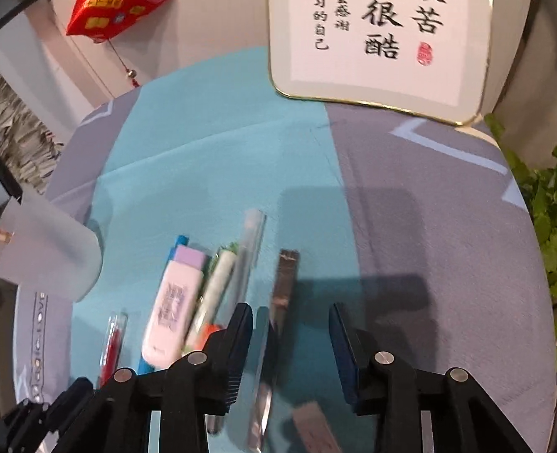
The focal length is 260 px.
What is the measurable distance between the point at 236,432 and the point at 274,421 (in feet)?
0.084

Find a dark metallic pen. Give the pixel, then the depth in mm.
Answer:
(280, 296), 145 mm

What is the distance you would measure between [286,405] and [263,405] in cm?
1.3

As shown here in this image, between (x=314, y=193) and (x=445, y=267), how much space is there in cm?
9.8

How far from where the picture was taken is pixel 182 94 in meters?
0.270

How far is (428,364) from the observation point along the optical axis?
109mm

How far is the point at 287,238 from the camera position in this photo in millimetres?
160

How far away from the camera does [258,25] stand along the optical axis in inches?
15.98

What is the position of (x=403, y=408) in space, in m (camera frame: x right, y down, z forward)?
(0.033, 0.048, 0.050)

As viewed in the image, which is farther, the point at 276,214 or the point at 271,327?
the point at 276,214

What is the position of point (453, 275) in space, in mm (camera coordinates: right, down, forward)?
(106, 28, 127)

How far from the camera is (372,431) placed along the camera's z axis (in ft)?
0.324

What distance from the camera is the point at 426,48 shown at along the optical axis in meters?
0.142

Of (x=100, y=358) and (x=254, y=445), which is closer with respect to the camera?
(x=254, y=445)

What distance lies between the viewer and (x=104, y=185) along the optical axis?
23.0cm

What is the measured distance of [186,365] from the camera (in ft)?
0.228

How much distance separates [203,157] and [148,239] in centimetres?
8.2
